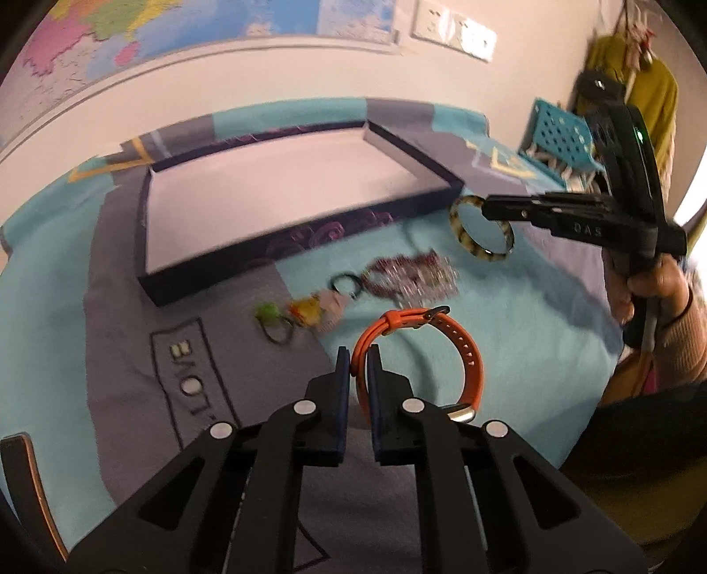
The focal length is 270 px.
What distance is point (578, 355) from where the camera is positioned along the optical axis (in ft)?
0.56

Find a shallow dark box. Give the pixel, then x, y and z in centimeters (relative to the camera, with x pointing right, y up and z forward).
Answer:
(150,283), at (-12.9, 0.1, 13.5)

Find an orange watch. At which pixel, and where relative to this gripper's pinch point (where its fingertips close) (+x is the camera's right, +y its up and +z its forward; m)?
[455, 337], offset (0.054, 0.006, 0.008)

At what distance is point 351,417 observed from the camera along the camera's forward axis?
13.3 cm

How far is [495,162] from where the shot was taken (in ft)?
1.29

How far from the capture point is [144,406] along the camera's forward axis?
0.360 feet

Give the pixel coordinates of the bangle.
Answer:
(464, 239)

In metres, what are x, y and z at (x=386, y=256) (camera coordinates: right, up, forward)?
(0.024, 0.022, 0.210)

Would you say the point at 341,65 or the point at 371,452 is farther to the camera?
the point at 341,65

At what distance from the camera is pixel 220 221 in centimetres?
20.9

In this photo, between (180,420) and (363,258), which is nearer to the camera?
(180,420)

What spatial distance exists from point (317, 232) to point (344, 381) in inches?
4.88

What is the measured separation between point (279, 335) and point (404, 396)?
9.4 cm

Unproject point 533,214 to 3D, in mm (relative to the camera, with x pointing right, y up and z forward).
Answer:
(132, 52, 167)

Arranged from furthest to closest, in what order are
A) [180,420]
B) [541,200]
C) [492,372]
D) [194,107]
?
[194,107], [541,200], [492,372], [180,420]

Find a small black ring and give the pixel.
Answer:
(347, 283)

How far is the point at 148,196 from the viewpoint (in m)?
0.20

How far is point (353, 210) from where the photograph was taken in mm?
194

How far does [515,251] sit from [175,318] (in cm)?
30.0

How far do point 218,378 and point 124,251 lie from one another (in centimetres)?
15.5

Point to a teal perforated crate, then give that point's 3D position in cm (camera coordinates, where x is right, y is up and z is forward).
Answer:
(561, 133), at (65.5, 48.3, 57.4)

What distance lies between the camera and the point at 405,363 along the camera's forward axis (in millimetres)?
156
